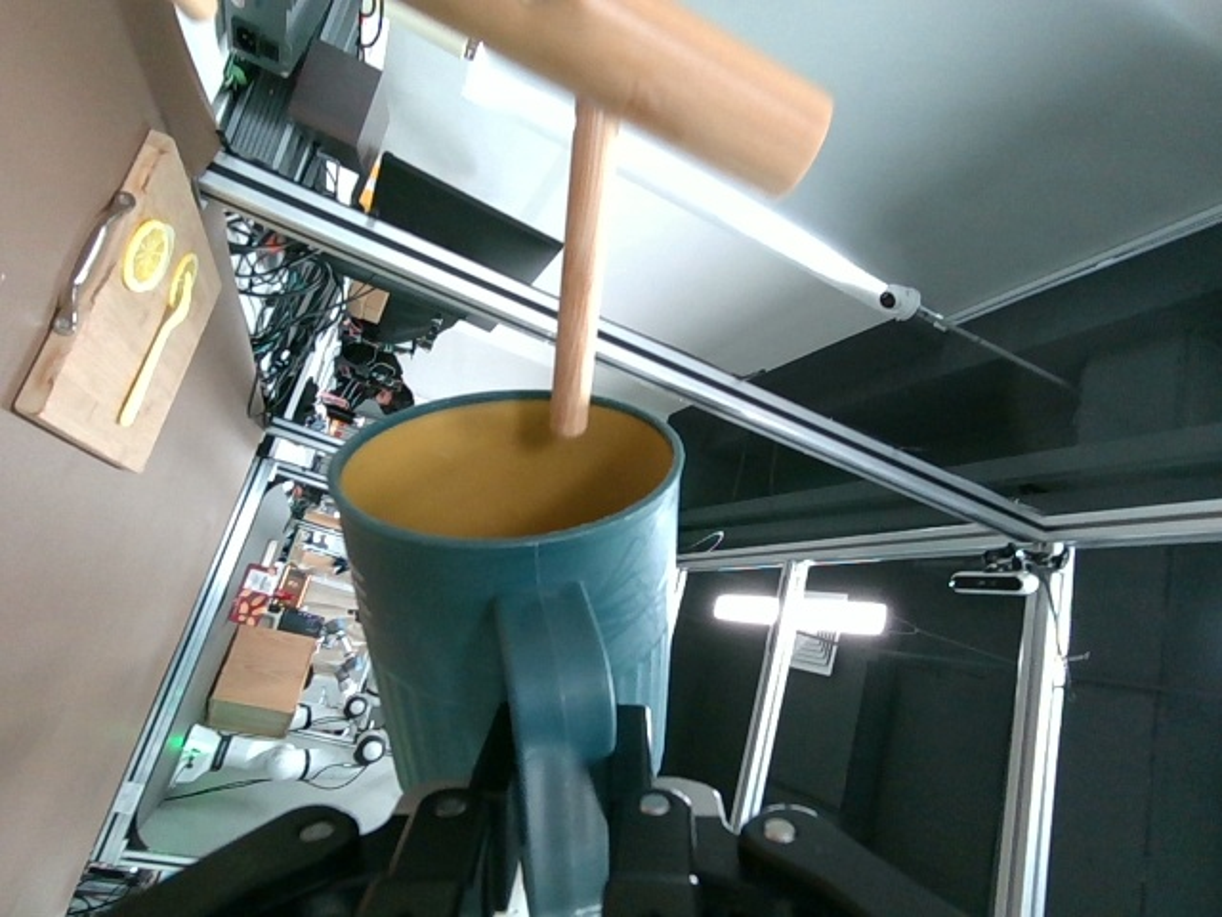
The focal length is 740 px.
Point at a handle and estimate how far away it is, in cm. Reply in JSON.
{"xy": [592, 167], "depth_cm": 15.5}
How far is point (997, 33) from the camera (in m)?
2.658
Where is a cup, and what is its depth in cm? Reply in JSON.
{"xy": [510, 549], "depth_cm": 13.5}
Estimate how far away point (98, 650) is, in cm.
99.4
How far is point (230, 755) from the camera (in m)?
2.798
